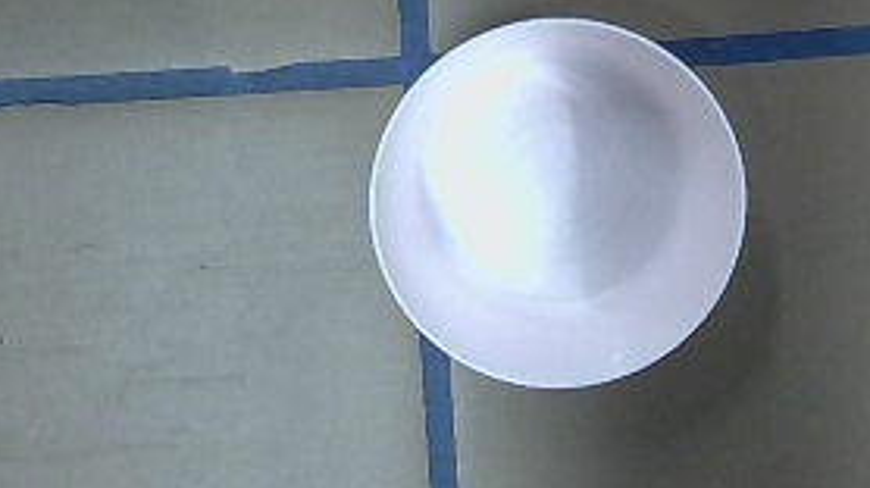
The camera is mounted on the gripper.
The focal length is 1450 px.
[INFO] the pale pink bowl @ (558,201) real width: 11.9 centimeters
